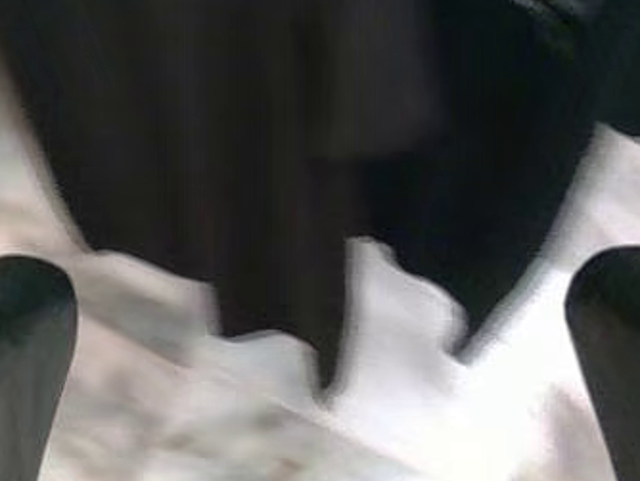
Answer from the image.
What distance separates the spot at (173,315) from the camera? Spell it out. eighty-five centimetres
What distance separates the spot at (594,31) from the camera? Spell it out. forty-six centimetres
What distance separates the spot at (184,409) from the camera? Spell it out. seventy-eight centimetres
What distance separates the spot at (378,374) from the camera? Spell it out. eighty-two centimetres
